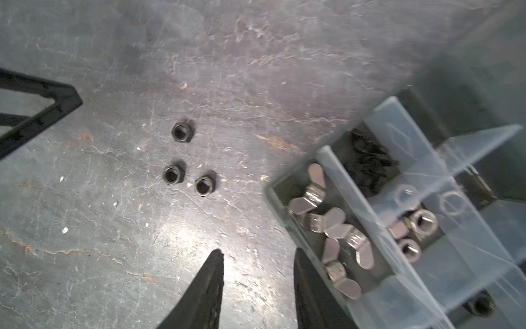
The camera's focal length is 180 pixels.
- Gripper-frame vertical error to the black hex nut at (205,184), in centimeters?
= 3.2 down
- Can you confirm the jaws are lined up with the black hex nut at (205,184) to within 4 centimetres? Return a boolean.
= false
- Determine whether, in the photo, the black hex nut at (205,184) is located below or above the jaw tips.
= above
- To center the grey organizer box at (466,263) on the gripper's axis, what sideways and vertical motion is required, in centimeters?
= 17.5 to the right / 5.6 down
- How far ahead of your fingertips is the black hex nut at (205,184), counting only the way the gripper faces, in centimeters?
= 11.7
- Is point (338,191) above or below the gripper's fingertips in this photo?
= above
